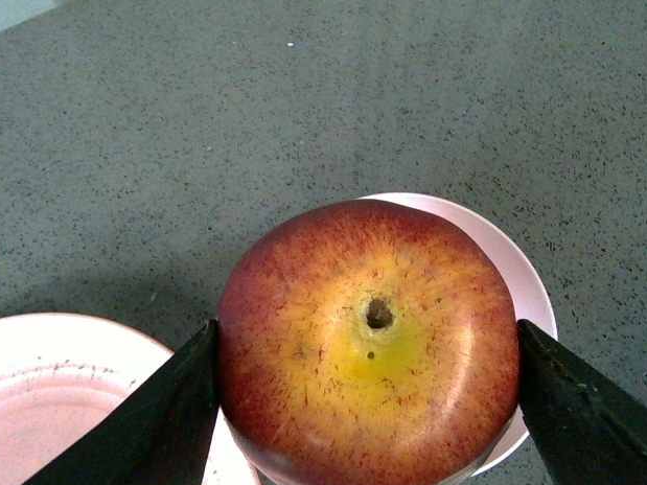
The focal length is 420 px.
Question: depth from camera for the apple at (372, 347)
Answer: approx. 81 mm

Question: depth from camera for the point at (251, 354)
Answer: approx. 84 mm

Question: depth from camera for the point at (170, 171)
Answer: approx. 271 mm

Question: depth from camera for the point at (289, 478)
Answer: approx. 81 mm

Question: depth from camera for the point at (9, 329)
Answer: approx. 198 mm

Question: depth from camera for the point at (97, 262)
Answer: approx. 241 mm

